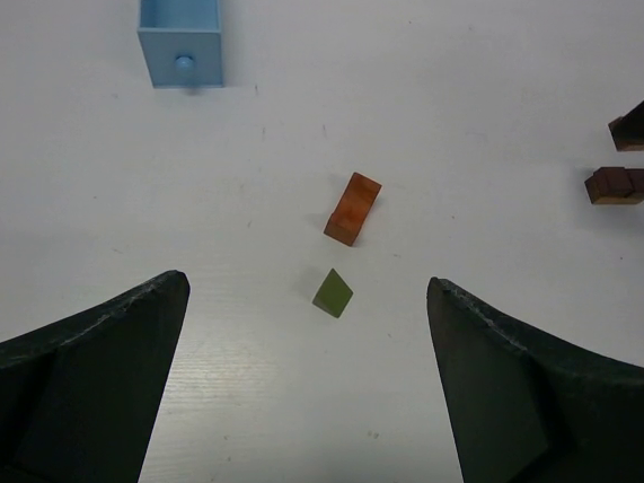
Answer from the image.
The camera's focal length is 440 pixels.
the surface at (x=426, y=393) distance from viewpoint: 0.38 m.
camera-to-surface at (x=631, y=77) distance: 0.57 m.
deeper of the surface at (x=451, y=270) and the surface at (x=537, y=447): The surface at (x=451, y=270).
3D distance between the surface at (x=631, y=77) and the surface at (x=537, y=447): 0.67 m.
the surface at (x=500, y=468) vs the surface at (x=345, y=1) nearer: The surface at (x=500, y=468).
